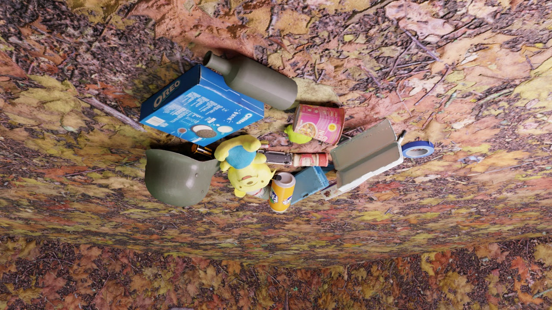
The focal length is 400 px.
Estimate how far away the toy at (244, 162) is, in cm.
115.9
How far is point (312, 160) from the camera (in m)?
1.215
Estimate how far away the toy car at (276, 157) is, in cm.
122.9
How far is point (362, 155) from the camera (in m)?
1.032
